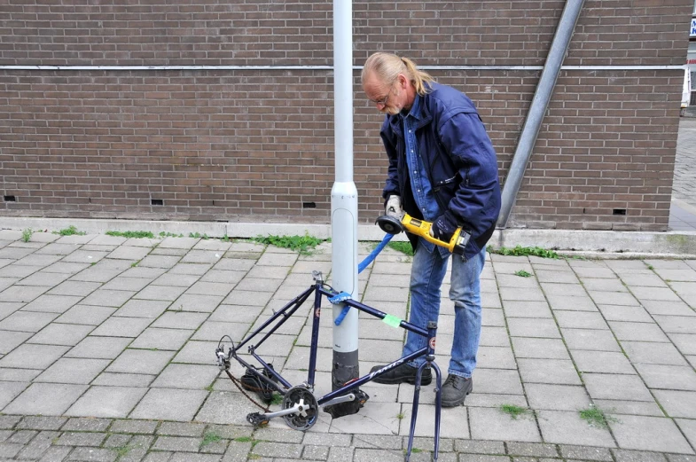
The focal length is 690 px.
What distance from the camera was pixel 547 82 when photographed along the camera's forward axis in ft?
20.4

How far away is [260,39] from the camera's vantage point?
21.5 ft

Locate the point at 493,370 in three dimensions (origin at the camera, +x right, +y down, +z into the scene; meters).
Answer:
(0.90, 0.86, 4.27)

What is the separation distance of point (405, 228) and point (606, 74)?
365 cm

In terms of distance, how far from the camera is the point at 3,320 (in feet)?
16.4

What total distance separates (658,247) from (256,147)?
3.95 meters

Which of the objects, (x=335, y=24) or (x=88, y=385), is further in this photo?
(x=88, y=385)

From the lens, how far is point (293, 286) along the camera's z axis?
225 inches

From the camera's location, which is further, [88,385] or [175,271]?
[175,271]

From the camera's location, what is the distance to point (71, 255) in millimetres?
6449

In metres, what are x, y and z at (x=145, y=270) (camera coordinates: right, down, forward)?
(-1.79, 0.35, 6.09)

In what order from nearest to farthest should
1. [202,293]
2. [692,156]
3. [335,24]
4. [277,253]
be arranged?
[335,24]
[202,293]
[277,253]
[692,156]

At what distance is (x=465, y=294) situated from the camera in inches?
147

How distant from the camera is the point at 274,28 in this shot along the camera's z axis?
6.51 meters

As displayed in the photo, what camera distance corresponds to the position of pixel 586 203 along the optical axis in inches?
257

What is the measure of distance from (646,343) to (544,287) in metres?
1.15

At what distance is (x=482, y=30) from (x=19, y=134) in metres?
4.71

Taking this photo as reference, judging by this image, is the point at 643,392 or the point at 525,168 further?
the point at 525,168

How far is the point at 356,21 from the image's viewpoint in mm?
6410

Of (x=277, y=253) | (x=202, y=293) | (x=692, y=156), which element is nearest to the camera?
(x=202, y=293)

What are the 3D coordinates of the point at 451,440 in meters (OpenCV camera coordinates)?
(0.53, 1.07, 3.52)

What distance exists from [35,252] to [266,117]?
2547 millimetres

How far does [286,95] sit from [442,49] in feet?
5.05
